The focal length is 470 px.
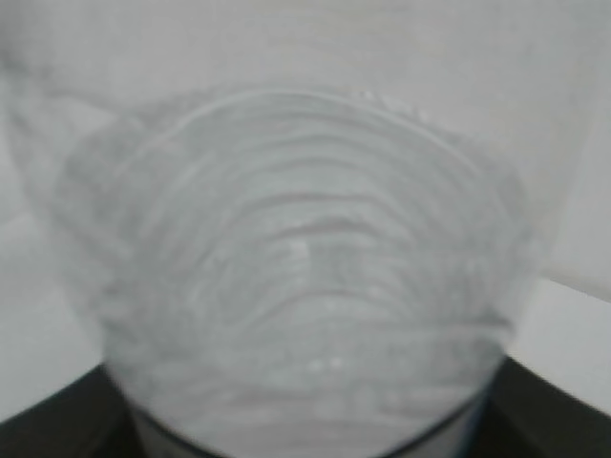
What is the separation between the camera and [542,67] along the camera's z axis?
319mm

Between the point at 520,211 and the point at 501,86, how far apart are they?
0.099m

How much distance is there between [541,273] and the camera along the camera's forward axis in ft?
1.285

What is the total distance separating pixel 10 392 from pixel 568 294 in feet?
1.275

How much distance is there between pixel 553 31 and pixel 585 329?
0.688ft

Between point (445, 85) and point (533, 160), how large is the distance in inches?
3.39

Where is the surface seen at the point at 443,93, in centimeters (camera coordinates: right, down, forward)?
(10.4, -9.1, 36.2)

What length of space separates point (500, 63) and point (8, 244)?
1.282 feet

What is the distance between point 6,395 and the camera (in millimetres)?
262

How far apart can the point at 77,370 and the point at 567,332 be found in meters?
0.327

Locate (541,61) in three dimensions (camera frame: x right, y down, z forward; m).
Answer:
(0.157, -0.101, 0.317)

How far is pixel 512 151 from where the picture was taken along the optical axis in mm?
356

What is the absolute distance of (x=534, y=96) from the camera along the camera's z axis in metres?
0.330

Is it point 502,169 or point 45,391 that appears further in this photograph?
point 502,169

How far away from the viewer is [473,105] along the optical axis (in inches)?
13.96

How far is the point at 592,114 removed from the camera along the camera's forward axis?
315mm

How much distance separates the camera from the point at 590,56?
0.300m

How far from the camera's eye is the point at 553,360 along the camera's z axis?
315 millimetres

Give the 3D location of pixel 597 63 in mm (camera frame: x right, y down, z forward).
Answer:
(183, -94, 299)
